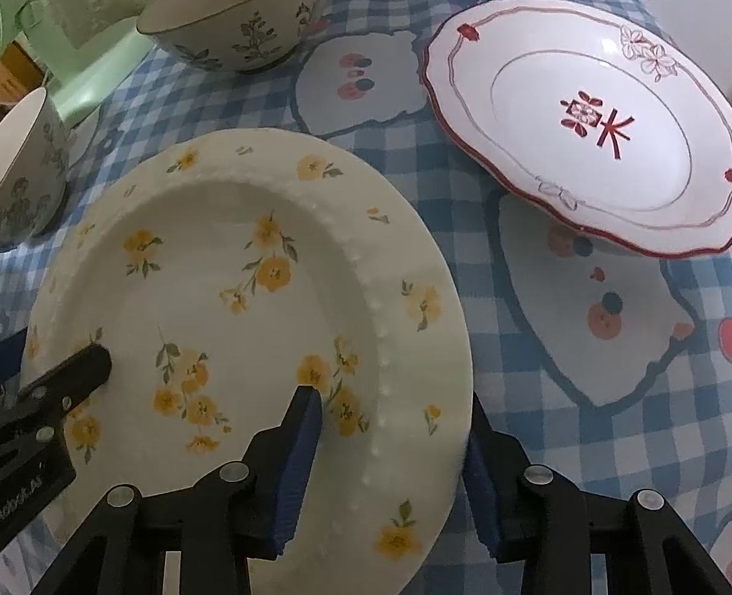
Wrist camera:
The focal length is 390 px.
**Question:** Which one is less deep in the scene, the spot at column 404, row 466 or the spot at column 648, row 394?
**Answer:** spot at column 404, row 466

**Question:** Which of the spot at column 491, row 353 and the spot at column 409, row 302 is at the greater distance from the camera?
**Answer:** spot at column 491, row 353

**Question:** how far between the spot at column 426, row 54 and the spot at column 404, row 466
Answer in centimeters. Leave out the unit.
**Answer:** 16.7

**Question:** Estimate, in the real 3D scene, the distance from the spot at column 521, row 150 to the spot at column 491, row 353. Answer in centimeters. Leave out the unit.
**Answer:** 9.1

**Question:** What is the distance between the camera and the spot at column 521, row 150? Answer in centimeters. Leave out the unit.
**Answer:** 15.3

**Question:** Where along the depth axis is the spot at column 426, row 54, counting from the camera? Answer in centimeters. Leave out the unit.
**Answer:** 15.1

**Question:** i need the depth for the spot at column 194, row 38
Answer in centimeters. Leave out the unit.
**Answer:** 15.1

